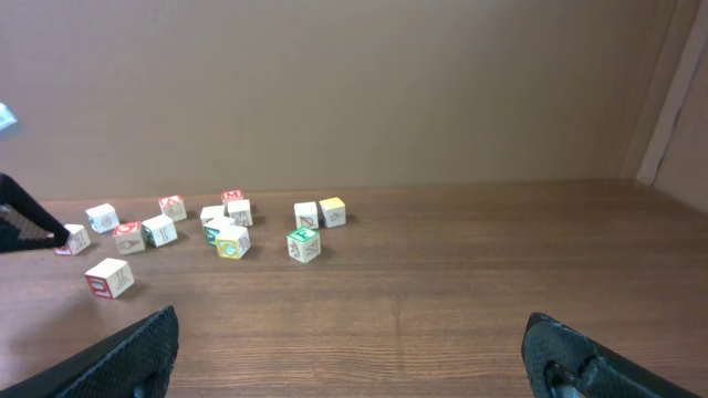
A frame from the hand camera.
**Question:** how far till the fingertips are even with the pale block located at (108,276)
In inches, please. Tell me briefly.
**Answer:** 9.3 inches or so.

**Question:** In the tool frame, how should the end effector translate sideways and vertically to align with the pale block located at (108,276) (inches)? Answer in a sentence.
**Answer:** Move 10.2 inches left and 6.4 inches down.

